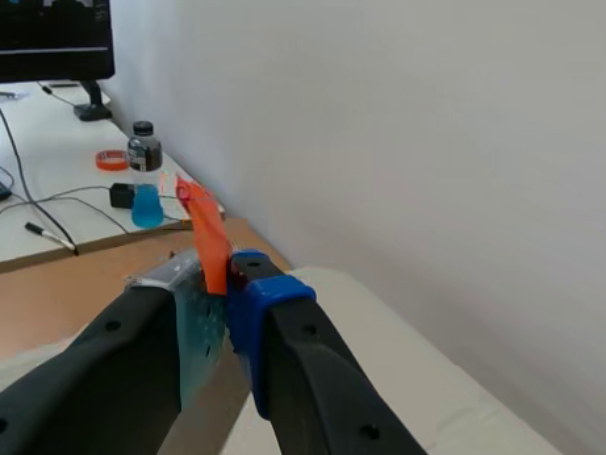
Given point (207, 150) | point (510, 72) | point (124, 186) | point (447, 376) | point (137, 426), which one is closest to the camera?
point (137, 426)

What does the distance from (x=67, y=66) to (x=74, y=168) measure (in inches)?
11.09

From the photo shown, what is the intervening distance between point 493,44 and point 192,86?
80.5 cm

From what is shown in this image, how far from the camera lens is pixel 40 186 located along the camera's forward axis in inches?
46.97

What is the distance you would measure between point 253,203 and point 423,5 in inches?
22.65

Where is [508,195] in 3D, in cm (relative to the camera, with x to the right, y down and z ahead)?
(24.5, -3.8, 63.2)

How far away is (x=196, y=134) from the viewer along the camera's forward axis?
1.280 metres

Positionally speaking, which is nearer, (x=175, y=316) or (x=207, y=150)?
(x=175, y=316)

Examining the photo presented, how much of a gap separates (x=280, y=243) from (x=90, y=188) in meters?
0.497

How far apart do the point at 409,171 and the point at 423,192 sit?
0.038m

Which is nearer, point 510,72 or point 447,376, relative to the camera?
point 447,376

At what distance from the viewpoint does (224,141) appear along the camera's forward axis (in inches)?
46.18

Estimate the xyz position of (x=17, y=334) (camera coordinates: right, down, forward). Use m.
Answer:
(-0.468, 0.175, 0.806)

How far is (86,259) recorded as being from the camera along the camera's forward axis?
0.995m

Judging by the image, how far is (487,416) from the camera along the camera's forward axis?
1.649 feet

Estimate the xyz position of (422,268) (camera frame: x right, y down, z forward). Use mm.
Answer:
(176, 62, 770)

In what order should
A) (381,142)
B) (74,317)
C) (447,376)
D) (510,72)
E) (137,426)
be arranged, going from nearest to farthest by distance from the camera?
(137,426)
(447,376)
(510,72)
(381,142)
(74,317)

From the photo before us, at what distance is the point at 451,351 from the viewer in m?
0.756

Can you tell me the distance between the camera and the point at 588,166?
55.1 cm

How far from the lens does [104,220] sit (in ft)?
3.619

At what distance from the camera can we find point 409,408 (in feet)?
1.638

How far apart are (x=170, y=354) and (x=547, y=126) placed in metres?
0.575

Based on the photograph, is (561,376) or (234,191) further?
(234,191)
